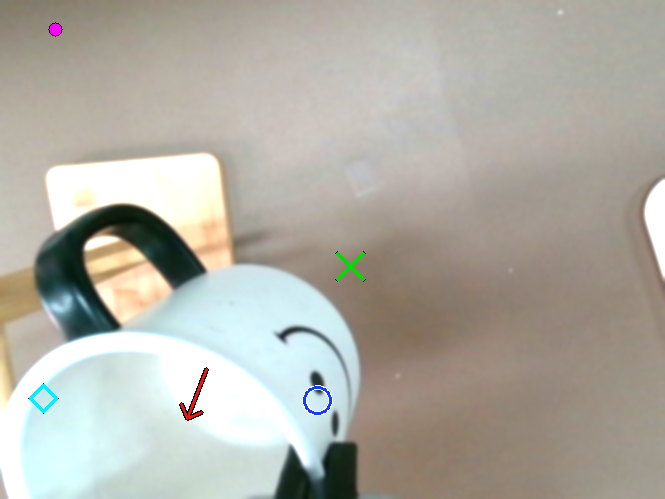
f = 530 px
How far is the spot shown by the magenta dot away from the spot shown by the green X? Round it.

Roughly 34 cm.

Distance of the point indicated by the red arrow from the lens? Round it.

It's about 22 cm away.

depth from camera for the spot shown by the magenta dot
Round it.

I'd say 49 cm.

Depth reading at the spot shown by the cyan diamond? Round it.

It's roughly 15 cm from the lens.

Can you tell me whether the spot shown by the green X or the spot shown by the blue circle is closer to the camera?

the spot shown by the blue circle

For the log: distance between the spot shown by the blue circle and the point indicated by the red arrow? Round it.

Best guess: 9 cm.

